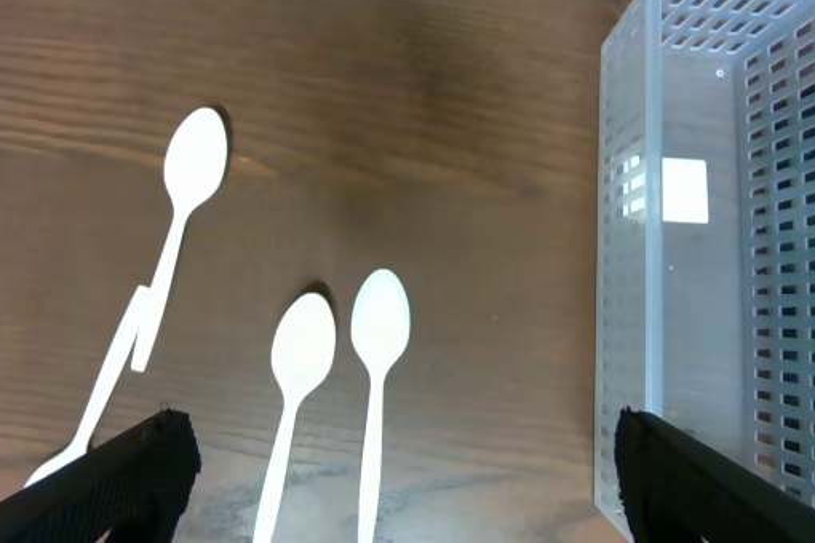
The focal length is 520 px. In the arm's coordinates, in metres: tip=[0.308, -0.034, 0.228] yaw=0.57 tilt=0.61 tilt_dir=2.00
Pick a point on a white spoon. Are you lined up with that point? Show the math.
White spoon: pixel (198, 146)
Spot straight below the gripper: (362, 363)
Offset right in the image ≈ -0.106 m
Offset up in the image ≈ 0.137 m
Image right, in the arm's axes = (cos(yaw), sin(yaw)) = (cos(0.57), sin(0.57)) = (0.842, 0.540)
Image up, in the arm's axes = (-sin(yaw), cos(yaw)) = (-0.540, 0.842)
Move = offset right × image right + offset up × image up = -0.106 × (0.842, 0.540) + 0.137 × (-0.540, 0.842) = (-0.163, 0.058) m
Goal = tip + move = (0.308, -0.034) + (-0.163, 0.058) = (0.145, 0.024) m
Distance to move = √((-0.163)² + 0.058²) = 0.173 m
Lined up (within 0.02 m)? 0.173 ≥ 0.02, so no
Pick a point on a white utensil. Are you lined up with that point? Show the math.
White utensil: pixel (117, 353)
Spot straight below the gripper: (362, 363)
Offset right in the image ≈ -0.151 m
Offset up in the image ≈ 0.005 m
Image right, in the arm's axes = (cos(yaw), sin(yaw)) = (cos(0.57), sin(0.57)) = (0.842, 0.540)
Image up, in the arm's axes = (-sin(yaw), cos(yaw)) = (-0.540, 0.842)
Move = offset right × image right + offset up × image up = -0.151 × (0.842, 0.540) + 0.005 × (-0.540, 0.842) = (-0.130, -0.077) m
Goal = tip + move = (0.308, -0.034) + (-0.130, -0.077) = (0.178, -0.111) m
Distance to move = √((-0.130)² + (-0.077)²) = 0.151 m
Lined up (within 0.02 m)? 0.151 ≥ 0.02, so no
